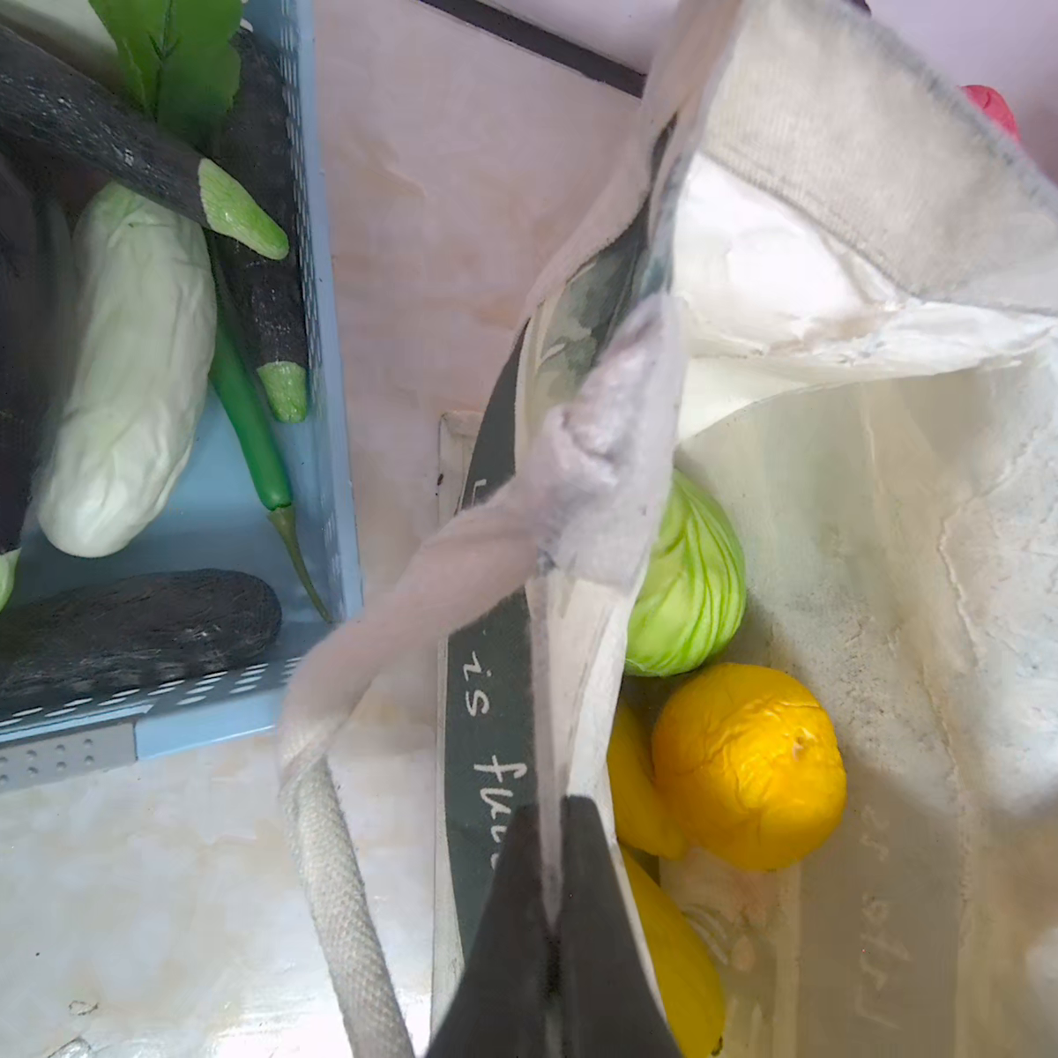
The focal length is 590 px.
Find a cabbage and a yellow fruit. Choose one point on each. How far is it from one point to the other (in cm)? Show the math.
Cabbage: pixel (686, 619), depth ≈ 22.4 cm
Yellow fruit: pixel (750, 780), depth ≈ 21.1 cm
Difference in the image plane ≈ 5.5 cm
Depth difference = 22.4 - 21.1 = 1.3 cm
Straight-line distance = sqrt(difference in the image plane^2 + depth difference^2) = sqrt(5.5^2 + 1.3^2) = 5.7 cm
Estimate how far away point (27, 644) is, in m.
0.199
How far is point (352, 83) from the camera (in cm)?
30.8
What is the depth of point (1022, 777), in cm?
18.7
